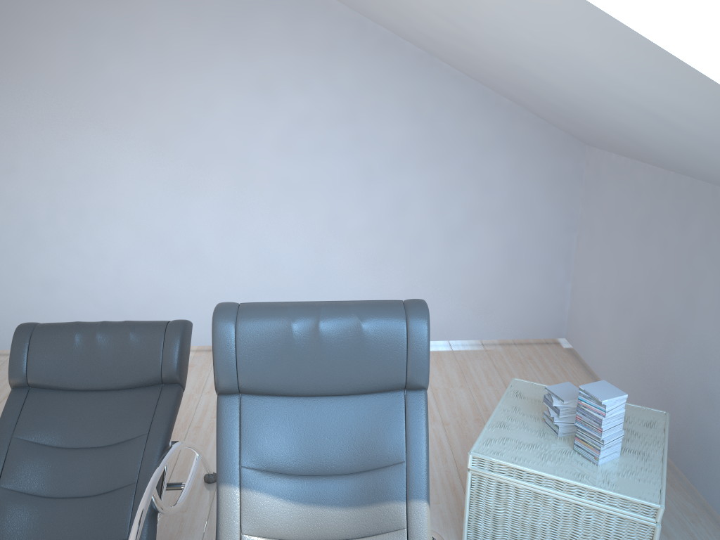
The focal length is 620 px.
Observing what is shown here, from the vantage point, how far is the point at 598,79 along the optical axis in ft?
6.62

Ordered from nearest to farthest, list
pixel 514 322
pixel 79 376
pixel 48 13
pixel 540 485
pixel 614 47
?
pixel 614 47 < pixel 540 485 < pixel 79 376 < pixel 48 13 < pixel 514 322

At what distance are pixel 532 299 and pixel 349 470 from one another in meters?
2.97

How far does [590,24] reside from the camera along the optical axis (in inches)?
57.7

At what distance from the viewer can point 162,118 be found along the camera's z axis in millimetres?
4118

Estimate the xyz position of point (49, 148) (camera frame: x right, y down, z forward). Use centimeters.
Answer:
(-206, -81, 414)

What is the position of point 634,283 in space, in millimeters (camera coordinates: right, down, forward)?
(1618, 81, 3675)

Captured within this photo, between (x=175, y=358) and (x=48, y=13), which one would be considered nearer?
(x=175, y=358)

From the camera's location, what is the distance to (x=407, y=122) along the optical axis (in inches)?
166

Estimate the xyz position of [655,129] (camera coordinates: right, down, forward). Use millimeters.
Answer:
(1108, -526, 2337)

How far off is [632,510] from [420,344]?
3.54 feet

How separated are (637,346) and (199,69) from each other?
3206mm

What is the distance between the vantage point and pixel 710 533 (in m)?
2.85

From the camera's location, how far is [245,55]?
4.02 m

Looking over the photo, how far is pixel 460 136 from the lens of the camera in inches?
168

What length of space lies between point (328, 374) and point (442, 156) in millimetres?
2561

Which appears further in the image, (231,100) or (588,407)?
(231,100)

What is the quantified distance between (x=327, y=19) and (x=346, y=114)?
1.99 ft

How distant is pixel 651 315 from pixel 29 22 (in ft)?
13.6

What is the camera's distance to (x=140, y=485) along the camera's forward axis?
7.74ft

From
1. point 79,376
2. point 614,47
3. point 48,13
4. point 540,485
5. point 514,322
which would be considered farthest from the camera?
point 514,322

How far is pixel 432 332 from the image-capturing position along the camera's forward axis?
4703 millimetres
